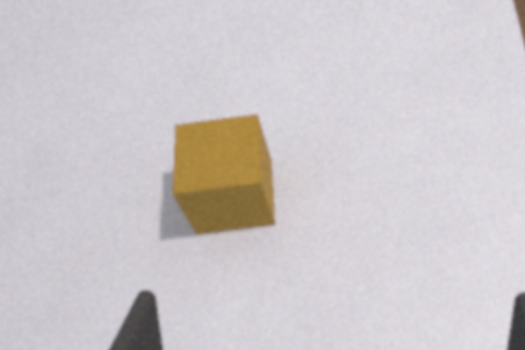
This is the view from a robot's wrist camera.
* **forward reach from the jaw tips to the block @ (x=223, y=175):** 17.8 cm
* **fingertip approach offset of the spot at (x=223, y=62):** 29.9 cm
* **the block @ (x=223, y=175) left/right from fingers:** left: 5.6 cm
* **lateral gap from the fingertips to the spot at (x=223, y=62):** left: 7.3 cm
